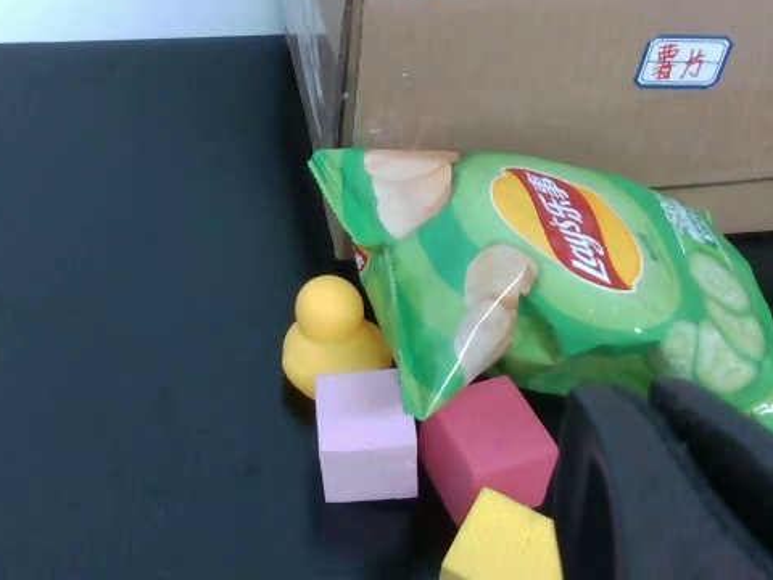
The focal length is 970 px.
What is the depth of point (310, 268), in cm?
47.9
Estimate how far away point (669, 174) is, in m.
0.462
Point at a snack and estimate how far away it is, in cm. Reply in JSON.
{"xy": [553, 274], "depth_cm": 35.6}
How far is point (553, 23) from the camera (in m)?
0.397
